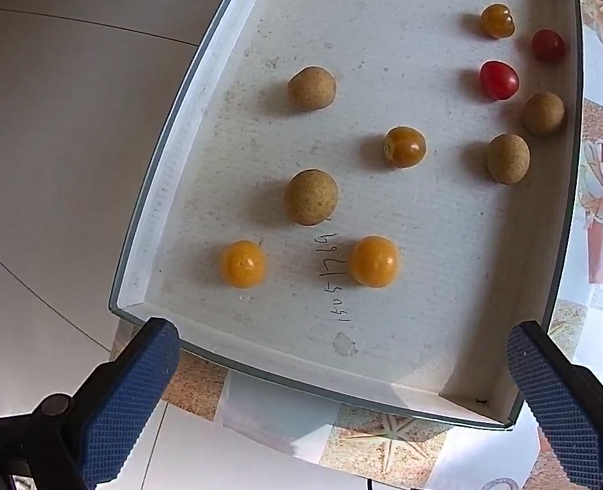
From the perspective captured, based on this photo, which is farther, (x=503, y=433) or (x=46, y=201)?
(x=46, y=201)

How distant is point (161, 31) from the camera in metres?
0.892

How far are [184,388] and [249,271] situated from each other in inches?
3.44

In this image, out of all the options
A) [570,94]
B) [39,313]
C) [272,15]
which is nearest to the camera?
[570,94]

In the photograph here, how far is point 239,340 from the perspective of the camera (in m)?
0.208

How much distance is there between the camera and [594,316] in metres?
0.188

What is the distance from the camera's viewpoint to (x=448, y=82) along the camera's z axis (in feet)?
0.673

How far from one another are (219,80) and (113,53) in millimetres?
934

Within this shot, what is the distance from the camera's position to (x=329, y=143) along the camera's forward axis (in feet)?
0.687

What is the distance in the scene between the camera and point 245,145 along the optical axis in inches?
8.49

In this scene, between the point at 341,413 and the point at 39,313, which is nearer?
the point at 341,413

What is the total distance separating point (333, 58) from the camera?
0.701ft

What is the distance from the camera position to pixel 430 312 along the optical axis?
0.649 feet

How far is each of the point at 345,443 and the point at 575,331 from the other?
14.8cm

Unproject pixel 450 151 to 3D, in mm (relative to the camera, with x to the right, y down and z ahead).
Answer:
(82, -51, 202)

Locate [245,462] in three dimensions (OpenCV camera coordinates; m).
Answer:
(-0.129, 0.468, 0.754)

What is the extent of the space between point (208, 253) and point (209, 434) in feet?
2.308

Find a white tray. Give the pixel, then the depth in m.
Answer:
(465, 386), 0.194 m
